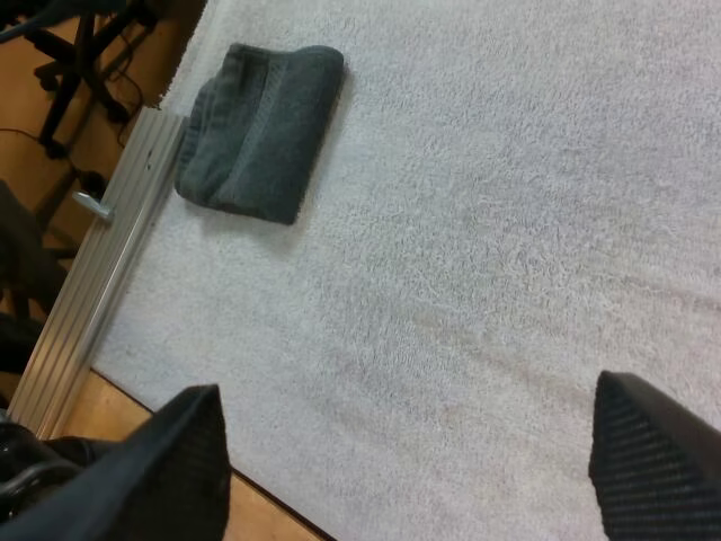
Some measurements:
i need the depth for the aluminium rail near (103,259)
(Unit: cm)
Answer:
68.6 cm, roughly.
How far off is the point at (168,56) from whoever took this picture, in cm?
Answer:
Somewhere near 213.7 cm.
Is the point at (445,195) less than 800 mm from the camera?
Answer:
yes
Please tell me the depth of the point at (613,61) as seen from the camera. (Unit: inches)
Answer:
Looks like 17.3 in.
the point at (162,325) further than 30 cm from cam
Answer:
yes
